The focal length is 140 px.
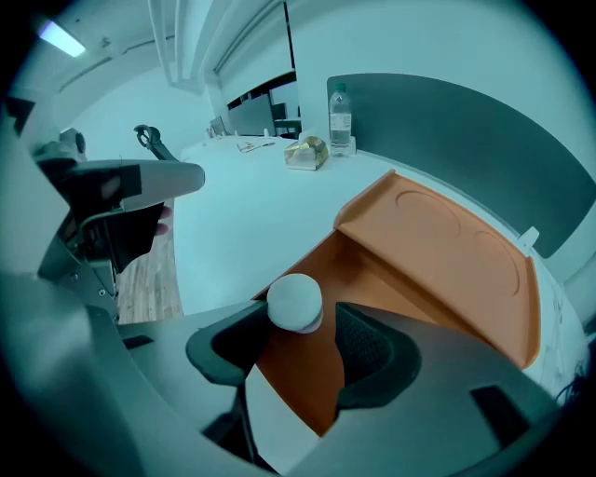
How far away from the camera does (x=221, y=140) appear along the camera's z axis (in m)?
1.203

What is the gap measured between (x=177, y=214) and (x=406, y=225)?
48.8 cm

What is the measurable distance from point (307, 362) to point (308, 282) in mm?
85

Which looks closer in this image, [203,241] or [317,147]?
[203,241]

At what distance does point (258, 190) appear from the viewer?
0.328 meters

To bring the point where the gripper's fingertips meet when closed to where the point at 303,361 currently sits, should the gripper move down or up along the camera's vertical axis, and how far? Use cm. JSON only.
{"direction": "down", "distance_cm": 6.4}

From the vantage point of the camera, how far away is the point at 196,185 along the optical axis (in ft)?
0.320

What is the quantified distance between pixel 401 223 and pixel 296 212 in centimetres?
17.1

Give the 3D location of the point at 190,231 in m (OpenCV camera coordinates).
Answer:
(-0.234, -0.007, 0.262)

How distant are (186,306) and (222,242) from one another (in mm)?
115

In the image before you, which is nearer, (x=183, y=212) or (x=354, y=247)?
(x=354, y=247)

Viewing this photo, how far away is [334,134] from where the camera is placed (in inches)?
14.50

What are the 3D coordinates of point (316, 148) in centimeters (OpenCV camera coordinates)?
(4.6, -23.0, 34.4)

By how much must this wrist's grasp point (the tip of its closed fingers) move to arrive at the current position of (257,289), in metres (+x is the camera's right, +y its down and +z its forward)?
(-0.044, 0.015, 0.060)

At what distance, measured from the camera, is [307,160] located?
1.157 feet

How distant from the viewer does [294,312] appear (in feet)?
0.283

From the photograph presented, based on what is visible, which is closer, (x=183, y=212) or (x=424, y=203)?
(x=424, y=203)

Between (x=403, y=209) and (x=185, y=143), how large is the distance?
10.840 feet

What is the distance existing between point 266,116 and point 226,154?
312 millimetres

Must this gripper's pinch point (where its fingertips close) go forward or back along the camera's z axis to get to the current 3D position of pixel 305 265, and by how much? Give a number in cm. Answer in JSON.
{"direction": "forward", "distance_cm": 2.2}

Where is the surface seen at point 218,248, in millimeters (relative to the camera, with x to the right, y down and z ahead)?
(-136, 23, 220)

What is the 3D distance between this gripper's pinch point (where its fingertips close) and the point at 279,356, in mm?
64

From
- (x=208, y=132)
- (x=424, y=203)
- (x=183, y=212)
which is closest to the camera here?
(x=424, y=203)

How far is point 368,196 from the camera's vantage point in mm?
138

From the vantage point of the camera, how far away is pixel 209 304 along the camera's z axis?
15.7cm

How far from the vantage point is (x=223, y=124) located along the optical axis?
131.1 cm

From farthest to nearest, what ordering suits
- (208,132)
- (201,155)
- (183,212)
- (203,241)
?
1. (208,132)
2. (201,155)
3. (183,212)
4. (203,241)
